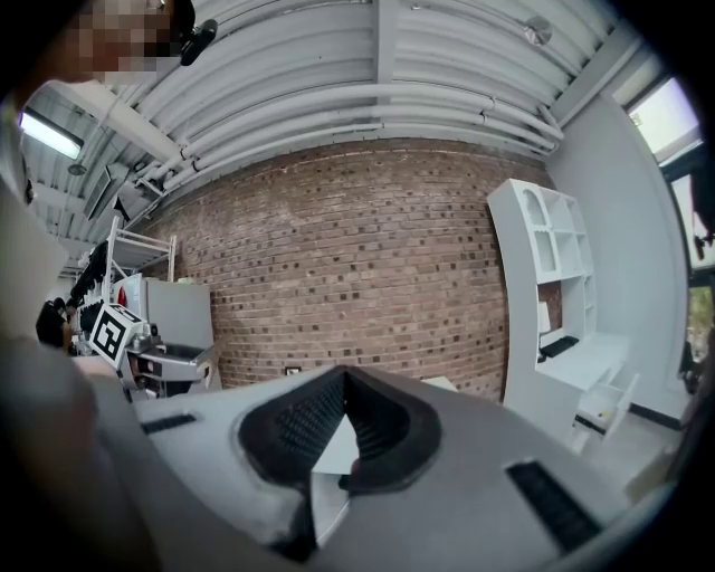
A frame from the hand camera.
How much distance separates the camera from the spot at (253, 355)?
105.6 centimetres.

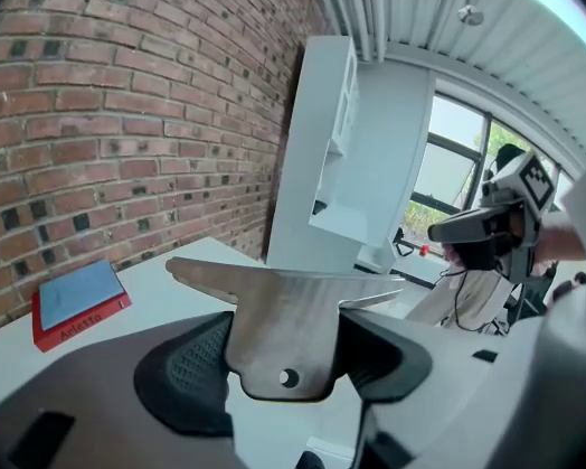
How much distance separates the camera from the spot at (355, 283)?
9.1 centimetres.

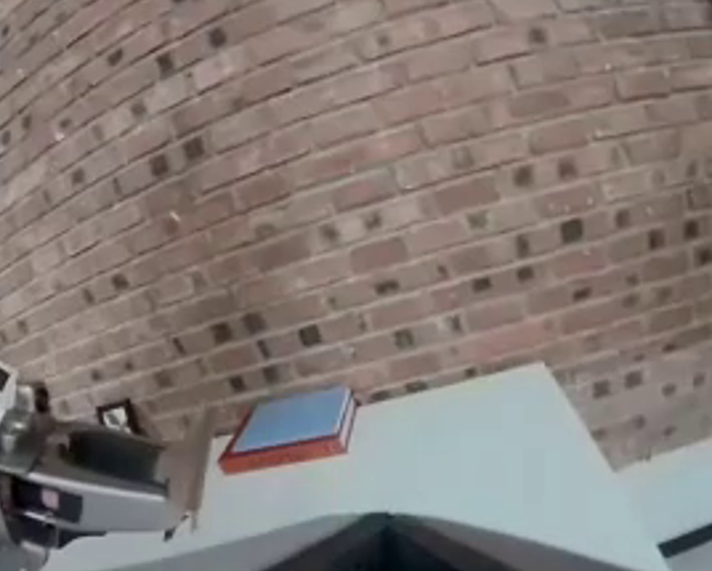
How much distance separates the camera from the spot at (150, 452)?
28.3 centimetres.

